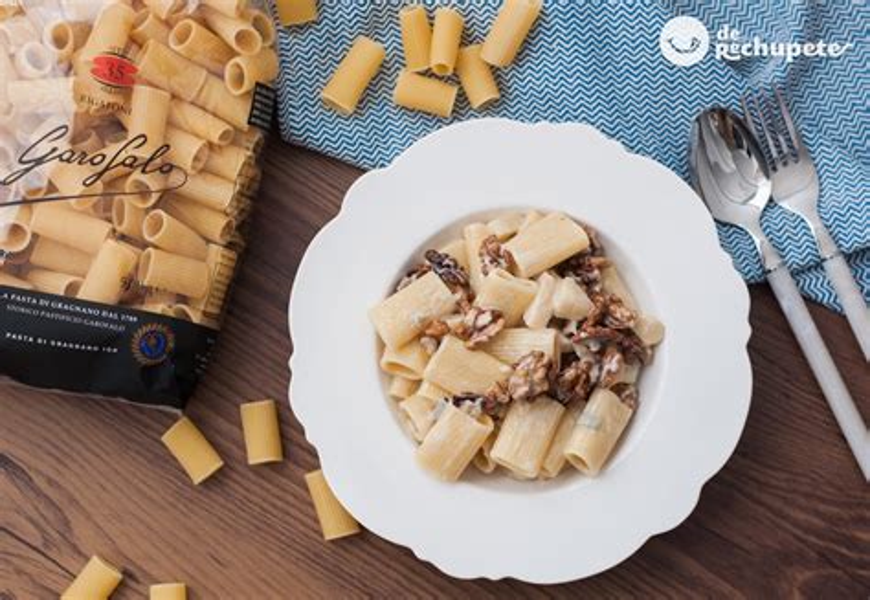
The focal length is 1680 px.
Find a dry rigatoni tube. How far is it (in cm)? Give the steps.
Position in the image: (353, 76)
Edge pixels: (333, 109), (373, 41)
Size in the image = √((373 − 333)² + (109 − 41)²) = 79 px
True size ≈ 4.5 cm
Depth = focal length × true size / size in the image = 1680 × 4.5 / 79 = 95.7 cm
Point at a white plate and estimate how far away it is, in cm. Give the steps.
Position in the image: (669, 388)
Edge pixels: (356, 182), (683, 516)
Size in the image = √((683 − 356)² + (516 − 182)²) = 467 px
True size ≈ 24.8 cm
Depth = focal length × true size / size in the image = 1680 × 24.8 / 467 = 89.2 cm
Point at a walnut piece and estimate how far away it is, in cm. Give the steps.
Position in the image: (441, 270)
Edge pixels: (410, 270), (467, 274)
Size in the image = √((467 − 410)² + (274 − 270)²) = 57 px
True size ≈ 3.1 cm
Depth = focal length × true size / size in the image = 1680 × 3.1 / 57 = 91.4 cm
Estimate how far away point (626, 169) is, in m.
0.902
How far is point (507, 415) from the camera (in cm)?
88.0
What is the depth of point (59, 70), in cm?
92.5
